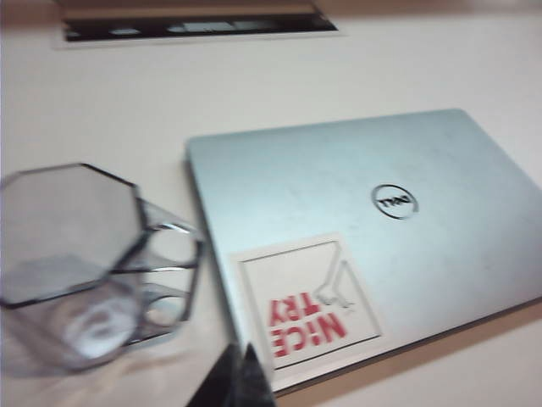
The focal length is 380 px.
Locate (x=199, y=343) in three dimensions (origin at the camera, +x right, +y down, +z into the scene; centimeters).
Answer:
(-5.1, 9.0, 24.9)

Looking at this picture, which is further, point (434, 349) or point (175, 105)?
point (175, 105)

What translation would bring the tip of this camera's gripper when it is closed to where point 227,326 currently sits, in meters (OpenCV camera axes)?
(-0.025, 0.044, 0.164)

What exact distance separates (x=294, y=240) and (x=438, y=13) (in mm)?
606

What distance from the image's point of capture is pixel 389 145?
38.5cm

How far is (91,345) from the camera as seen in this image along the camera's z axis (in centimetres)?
23.8

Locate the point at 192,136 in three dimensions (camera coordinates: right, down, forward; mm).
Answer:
(-84, -66, 377)

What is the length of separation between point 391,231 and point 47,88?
1.184 ft

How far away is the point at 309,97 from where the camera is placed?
454mm

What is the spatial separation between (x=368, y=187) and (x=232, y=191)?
0.396 ft

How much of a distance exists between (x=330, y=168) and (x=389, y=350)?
0.164 metres

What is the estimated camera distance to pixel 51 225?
288mm

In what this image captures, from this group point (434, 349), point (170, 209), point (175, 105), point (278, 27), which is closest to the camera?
point (434, 349)

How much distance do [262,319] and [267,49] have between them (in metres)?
0.386

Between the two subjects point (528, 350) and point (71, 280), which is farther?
point (528, 350)

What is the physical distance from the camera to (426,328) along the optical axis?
0.261 meters

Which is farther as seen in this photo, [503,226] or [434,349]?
[503,226]

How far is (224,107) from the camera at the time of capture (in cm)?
41.7

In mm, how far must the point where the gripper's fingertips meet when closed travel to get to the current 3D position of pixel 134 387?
167

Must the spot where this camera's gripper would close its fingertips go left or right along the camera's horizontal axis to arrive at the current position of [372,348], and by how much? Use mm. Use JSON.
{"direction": "right", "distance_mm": 69}

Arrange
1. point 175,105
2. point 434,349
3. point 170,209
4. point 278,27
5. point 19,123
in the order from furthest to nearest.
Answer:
point 278,27, point 175,105, point 19,123, point 170,209, point 434,349

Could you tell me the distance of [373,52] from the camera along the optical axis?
0.551 meters

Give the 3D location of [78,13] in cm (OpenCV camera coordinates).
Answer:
(-25.7, -24.6, 49.5)

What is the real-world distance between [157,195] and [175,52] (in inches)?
9.11

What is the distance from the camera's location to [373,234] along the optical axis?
0.306m

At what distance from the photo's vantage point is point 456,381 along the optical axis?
10.25 inches

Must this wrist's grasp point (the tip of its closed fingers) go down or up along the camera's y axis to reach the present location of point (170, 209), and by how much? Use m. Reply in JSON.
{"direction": "up", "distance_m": 0.034}
